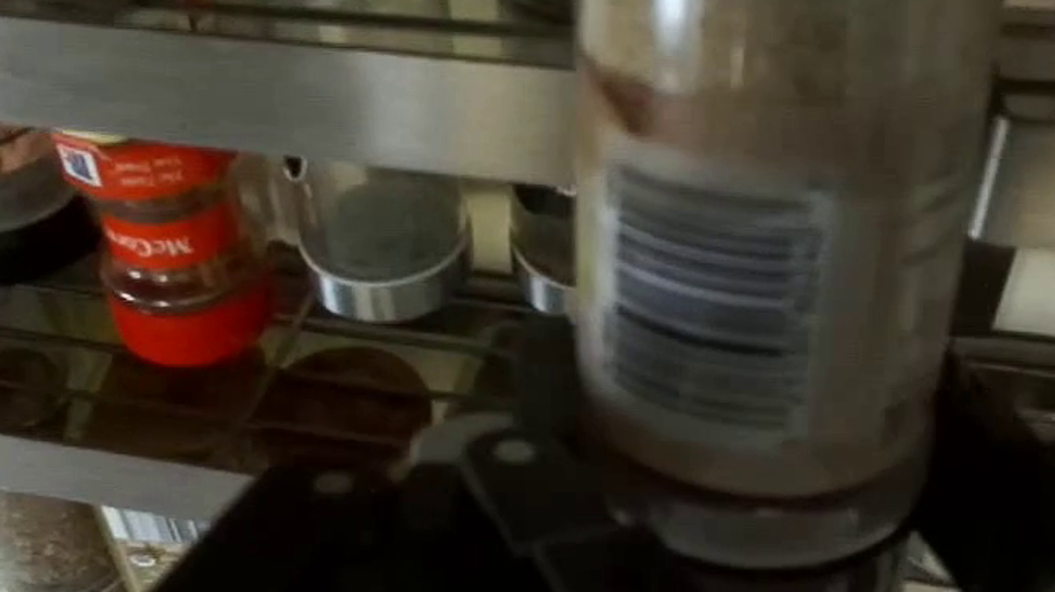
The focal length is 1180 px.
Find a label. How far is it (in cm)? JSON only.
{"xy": [124, 170], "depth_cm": 27.0}
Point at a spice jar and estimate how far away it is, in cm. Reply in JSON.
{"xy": [182, 267], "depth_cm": 29.8}
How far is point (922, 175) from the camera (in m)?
0.12
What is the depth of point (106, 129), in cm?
22.7
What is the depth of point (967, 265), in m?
0.31
